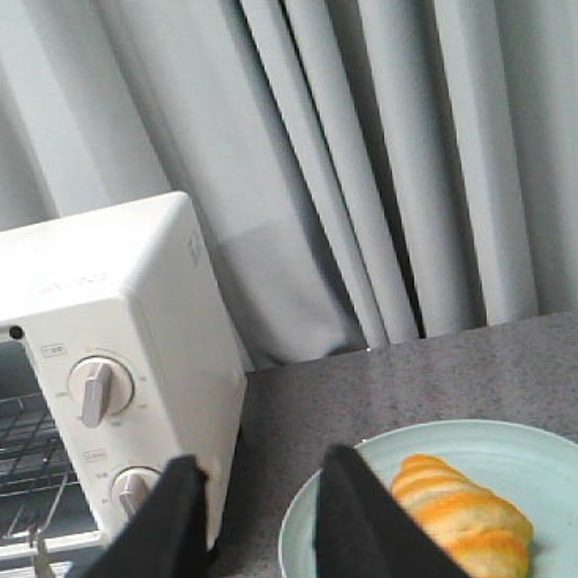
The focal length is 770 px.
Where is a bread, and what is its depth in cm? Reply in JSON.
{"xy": [465, 525], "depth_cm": 41.2}
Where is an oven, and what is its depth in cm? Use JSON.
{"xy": [148, 333], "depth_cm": 43.7}
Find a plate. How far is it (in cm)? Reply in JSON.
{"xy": [572, 522], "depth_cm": 45.3}
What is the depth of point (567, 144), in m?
0.674
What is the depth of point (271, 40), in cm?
65.3
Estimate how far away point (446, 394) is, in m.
0.625
